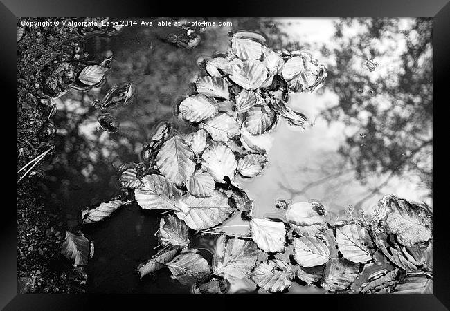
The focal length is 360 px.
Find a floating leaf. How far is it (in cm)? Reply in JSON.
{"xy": [403, 220], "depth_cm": 42.4}
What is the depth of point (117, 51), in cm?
42.5
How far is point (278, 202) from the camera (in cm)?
42.2
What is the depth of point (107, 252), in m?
0.419
